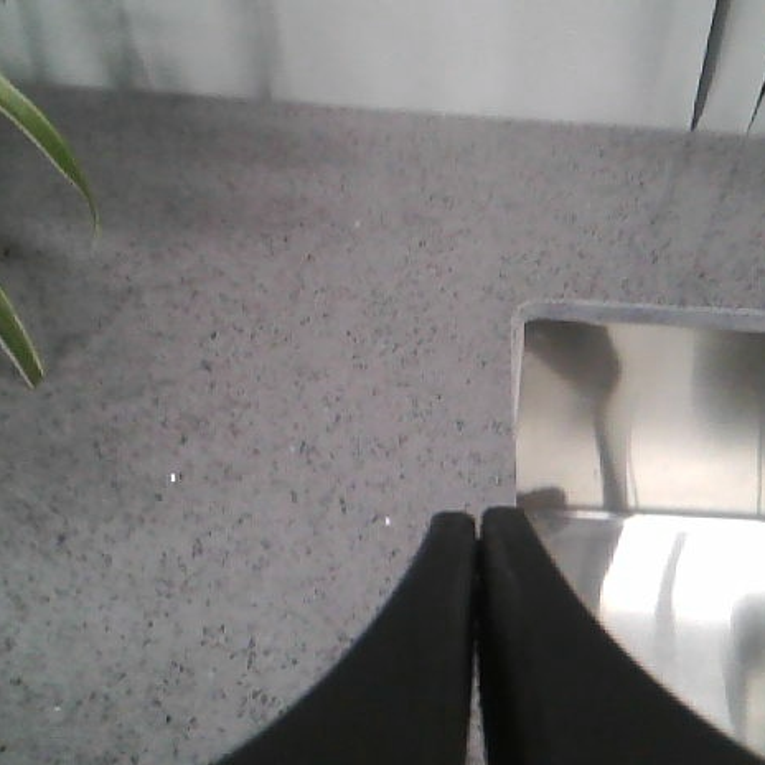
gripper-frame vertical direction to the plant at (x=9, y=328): down
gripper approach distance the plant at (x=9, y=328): 240 millimetres
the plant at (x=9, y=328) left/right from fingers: left 203 millimetres
